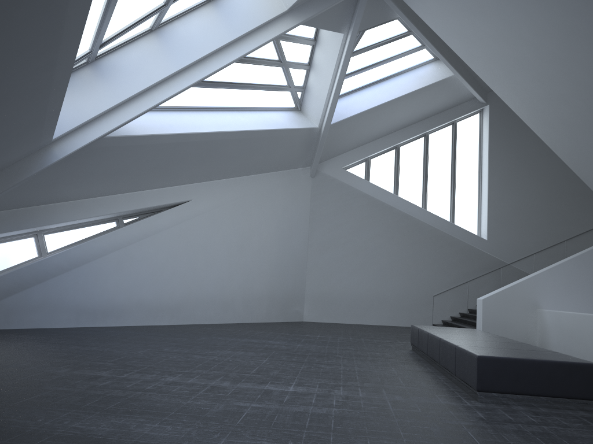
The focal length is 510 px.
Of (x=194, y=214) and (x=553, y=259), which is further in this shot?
(x=553, y=259)

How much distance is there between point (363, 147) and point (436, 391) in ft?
48.9

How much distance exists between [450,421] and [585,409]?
2144mm

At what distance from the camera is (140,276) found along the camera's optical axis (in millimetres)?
13632

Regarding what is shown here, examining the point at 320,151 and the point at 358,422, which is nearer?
the point at 358,422

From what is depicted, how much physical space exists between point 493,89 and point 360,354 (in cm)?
901

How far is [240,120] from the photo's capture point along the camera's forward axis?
15727 millimetres

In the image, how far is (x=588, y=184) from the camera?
15.6m

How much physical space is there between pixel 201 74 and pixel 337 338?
745 cm

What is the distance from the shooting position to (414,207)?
2087 centimetres

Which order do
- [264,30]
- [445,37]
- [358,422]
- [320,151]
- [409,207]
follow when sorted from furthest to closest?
[409,207] > [320,151] > [445,37] > [264,30] > [358,422]

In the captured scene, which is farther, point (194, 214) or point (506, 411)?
point (194, 214)

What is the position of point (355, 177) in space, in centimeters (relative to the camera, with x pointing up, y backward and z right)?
(177, -2052, 237)

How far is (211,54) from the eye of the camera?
1213 centimetres

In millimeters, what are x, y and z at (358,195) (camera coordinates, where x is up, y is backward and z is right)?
(1072, -20450, 2456)

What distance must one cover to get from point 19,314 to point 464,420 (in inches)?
380

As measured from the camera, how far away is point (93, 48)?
33.4 ft

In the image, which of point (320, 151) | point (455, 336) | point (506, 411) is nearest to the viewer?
point (506, 411)

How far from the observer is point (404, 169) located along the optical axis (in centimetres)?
2163

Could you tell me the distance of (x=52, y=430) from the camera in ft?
13.5

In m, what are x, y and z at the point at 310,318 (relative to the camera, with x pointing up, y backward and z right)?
(-3.67, -19.53, 0.52)

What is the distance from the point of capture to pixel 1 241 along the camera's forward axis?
1165cm

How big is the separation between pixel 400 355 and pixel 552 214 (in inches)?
585
